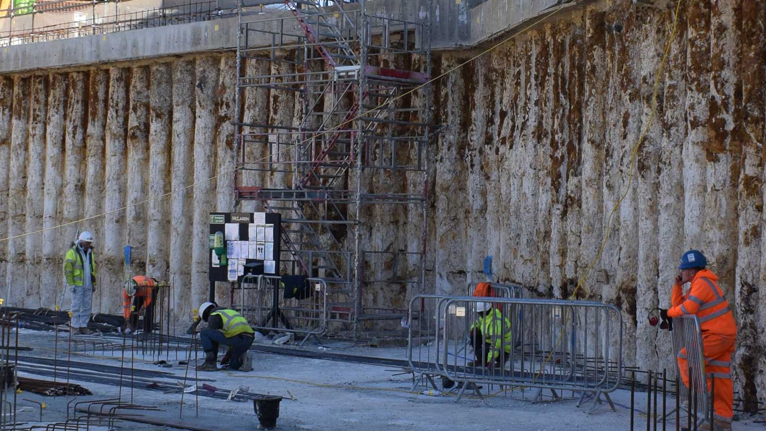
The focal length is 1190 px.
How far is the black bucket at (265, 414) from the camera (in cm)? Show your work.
Endpoints: (267, 396), (267, 429)
True span ~ 28.2 cm
Span in pixels = 429 - 396 = 33 px
Distance from the camera = focal length * true span / span in pixels = 1190 * 28.2 / 33 = 1016.9 cm
